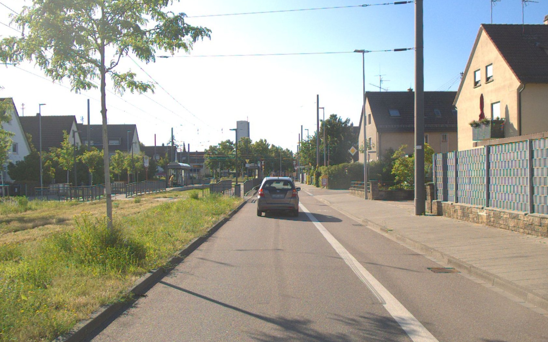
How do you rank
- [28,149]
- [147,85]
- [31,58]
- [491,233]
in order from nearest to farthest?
[31,58]
[147,85]
[491,233]
[28,149]

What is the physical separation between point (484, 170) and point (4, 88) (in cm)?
2102

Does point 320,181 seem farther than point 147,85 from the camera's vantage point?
Yes

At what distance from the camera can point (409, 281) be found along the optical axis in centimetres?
791

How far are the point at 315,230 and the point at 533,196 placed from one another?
19.7 feet

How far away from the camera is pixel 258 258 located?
9.98m

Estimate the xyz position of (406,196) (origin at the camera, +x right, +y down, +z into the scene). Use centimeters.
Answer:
(791, 143, 3110)

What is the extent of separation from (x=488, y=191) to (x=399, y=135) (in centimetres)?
4337

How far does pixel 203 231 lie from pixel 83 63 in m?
5.28

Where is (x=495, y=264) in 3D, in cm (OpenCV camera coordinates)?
(369, 149, 868)

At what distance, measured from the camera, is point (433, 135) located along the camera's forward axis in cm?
5728

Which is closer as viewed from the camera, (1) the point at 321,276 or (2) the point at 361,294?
(2) the point at 361,294

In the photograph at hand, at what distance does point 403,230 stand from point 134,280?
29.5ft

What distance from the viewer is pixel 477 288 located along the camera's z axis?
7408mm

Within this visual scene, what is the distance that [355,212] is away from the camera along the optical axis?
2243cm

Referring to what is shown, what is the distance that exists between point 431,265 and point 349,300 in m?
3.32

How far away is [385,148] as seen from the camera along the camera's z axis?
187 feet

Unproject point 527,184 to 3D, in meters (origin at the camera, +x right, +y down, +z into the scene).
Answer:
(6.08, 0.31, 12.44)

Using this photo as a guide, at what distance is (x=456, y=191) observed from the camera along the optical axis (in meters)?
17.3

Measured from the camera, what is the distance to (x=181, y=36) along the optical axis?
9.37 metres

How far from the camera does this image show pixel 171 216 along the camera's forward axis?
55.2ft

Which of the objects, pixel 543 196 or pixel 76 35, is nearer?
pixel 76 35

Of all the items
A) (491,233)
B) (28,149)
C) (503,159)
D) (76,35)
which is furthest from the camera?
(28,149)
